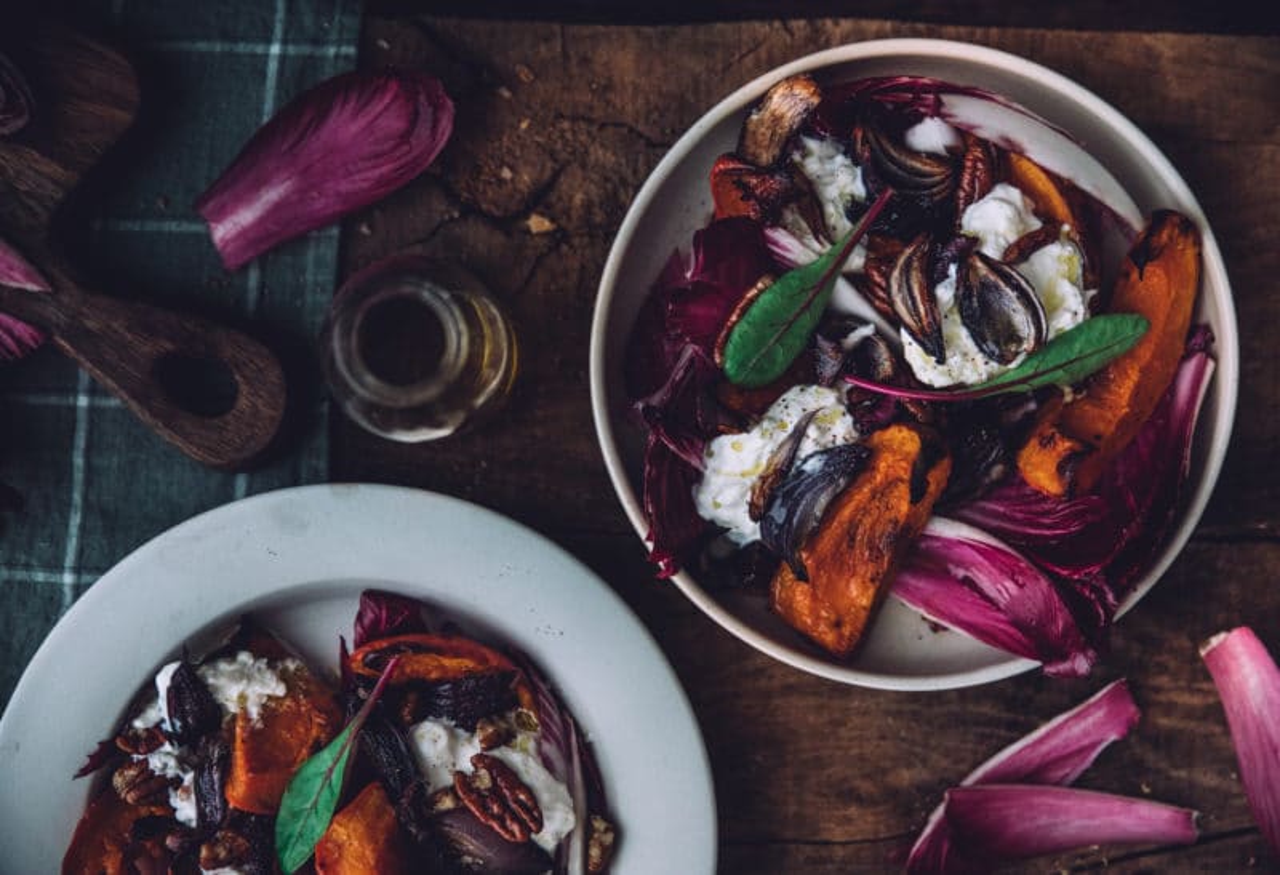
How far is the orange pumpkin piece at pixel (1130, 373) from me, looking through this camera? 599 mm
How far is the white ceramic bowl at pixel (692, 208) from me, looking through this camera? 639 mm
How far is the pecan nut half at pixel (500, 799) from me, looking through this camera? 621 mm
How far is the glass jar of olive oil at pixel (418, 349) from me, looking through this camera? 664 mm
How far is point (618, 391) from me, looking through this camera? 633 mm
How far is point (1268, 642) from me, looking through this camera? 675 mm
